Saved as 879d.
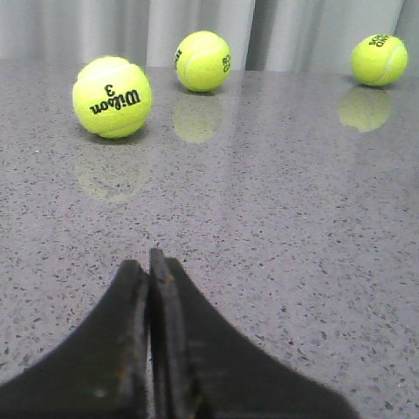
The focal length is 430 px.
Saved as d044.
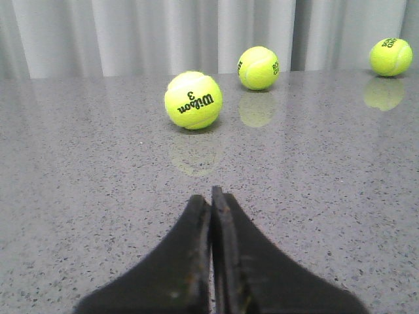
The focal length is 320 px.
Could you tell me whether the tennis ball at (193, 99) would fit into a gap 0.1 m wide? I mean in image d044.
yep
